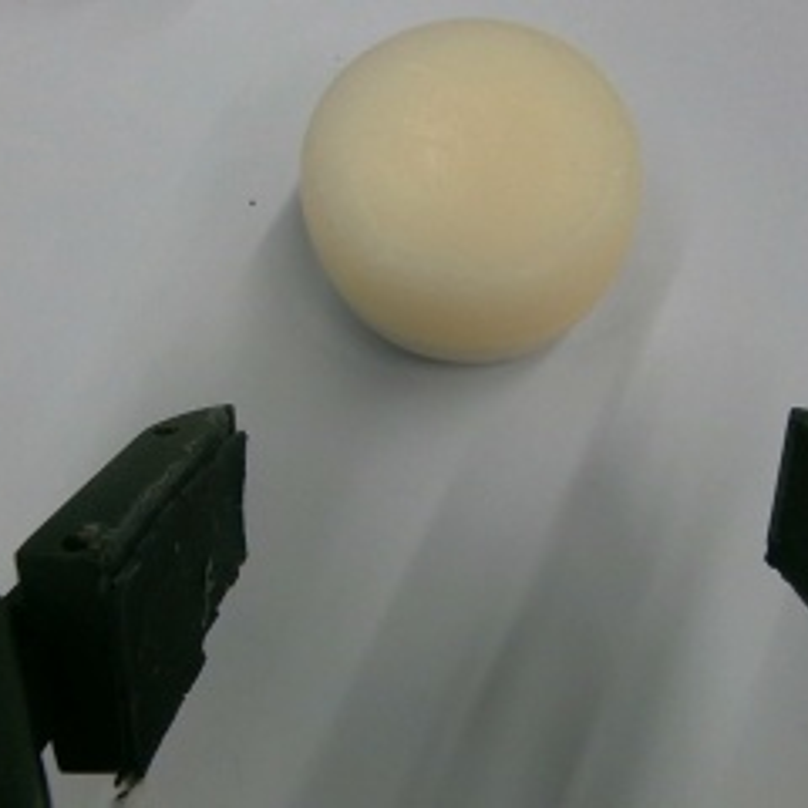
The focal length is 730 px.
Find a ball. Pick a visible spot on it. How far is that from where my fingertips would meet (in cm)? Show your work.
Where the fingertips would meet: at (507, 452), depth ≈ 11.4 cm
Ball: at (473, 190), depth ≈ 12.8 cm
Ahead = object depth - fingertip depth = 12.8 - 11.4 = 1.4 cm
Right of the fingertips ≈ -0.5 cm
Down from the fingertips ≈ -4.5 cm
Distance = √(ahead² + right² + down²) = √(1.4² + (-0.5)² + (-4.5)²) = 4.7 cm
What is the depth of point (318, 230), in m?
0.14
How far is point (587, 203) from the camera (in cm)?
12.9
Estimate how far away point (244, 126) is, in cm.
17.9
